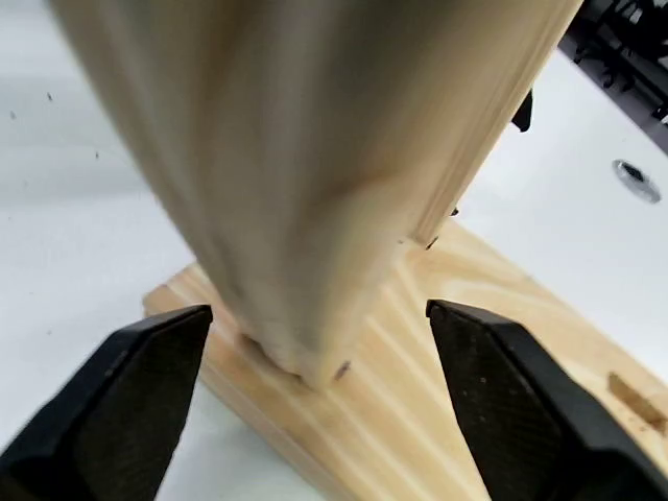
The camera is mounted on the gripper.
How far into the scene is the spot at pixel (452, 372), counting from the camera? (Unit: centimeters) roughly 8.5 centimetres
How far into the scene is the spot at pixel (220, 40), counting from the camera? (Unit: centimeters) roughly 4.4 centimetres
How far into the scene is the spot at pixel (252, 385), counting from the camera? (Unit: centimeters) roughly 12.9 centimetres
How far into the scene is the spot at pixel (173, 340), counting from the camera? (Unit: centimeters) roughly 7.8 centimetres
